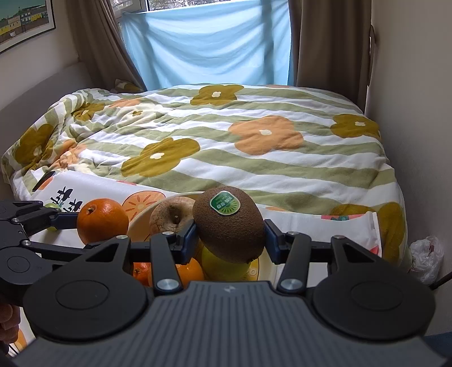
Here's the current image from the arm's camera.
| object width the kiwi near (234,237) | 1.6 inches. |
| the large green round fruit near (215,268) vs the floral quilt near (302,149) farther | The floral quilt. |
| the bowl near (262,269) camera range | 8.6 inches. |
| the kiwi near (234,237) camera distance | 4.6 inches. |
